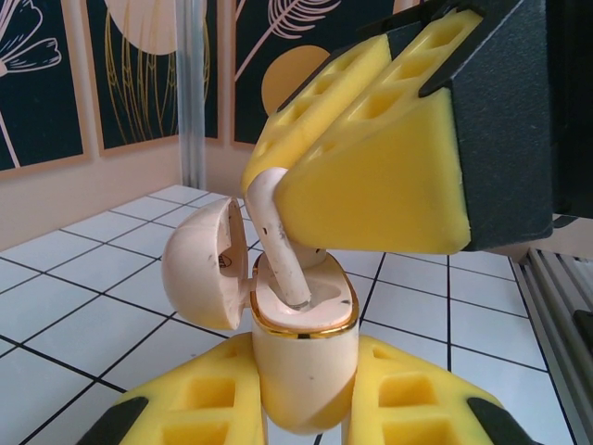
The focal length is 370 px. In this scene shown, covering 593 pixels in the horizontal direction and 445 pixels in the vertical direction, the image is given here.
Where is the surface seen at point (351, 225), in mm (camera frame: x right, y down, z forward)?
(12, 0, 76)

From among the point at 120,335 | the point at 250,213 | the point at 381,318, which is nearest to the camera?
the point at 250,213

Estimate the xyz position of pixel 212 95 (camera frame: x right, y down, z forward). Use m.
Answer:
(-0.182, -0.286, 0.808)

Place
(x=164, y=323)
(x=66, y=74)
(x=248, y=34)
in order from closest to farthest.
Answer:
(x=164, y=323)
(x=66, y=74)
(x=248, y=34)

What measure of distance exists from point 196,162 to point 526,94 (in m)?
0.843

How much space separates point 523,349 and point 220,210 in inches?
17.85

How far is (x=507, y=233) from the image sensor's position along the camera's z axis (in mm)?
81

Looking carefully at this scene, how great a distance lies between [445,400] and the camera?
6.1 centimetres

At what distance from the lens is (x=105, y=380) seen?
32.7 centimetres

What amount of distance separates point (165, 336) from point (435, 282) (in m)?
0.376

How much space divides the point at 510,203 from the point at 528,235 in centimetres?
1.2

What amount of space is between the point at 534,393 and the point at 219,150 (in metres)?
0.727

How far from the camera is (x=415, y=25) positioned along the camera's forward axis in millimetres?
111

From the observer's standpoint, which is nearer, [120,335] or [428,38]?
[428,38]

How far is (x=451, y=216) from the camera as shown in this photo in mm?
73

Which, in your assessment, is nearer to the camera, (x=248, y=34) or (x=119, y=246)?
(x=119, y=246)

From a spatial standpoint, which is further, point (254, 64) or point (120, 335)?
point (254, 64)

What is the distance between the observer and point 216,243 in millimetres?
71

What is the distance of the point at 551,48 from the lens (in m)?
0.090

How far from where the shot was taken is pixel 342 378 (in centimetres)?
6.9

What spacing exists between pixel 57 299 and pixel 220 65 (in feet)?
1.863

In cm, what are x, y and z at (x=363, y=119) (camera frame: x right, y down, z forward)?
(1.5, -2.3, 8.1)

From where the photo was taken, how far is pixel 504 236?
0.081 m
